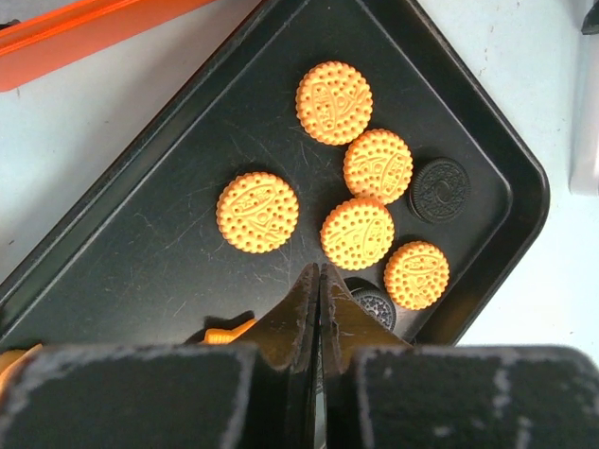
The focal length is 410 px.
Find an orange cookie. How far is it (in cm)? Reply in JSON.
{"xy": [334, 94], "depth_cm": 24.3}
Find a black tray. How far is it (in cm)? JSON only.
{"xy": [133, 271], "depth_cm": 23.1}
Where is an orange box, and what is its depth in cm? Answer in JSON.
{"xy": [5, 59], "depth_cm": 16.4}
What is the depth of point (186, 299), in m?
0.24
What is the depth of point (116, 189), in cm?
21.4
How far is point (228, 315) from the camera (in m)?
0.25
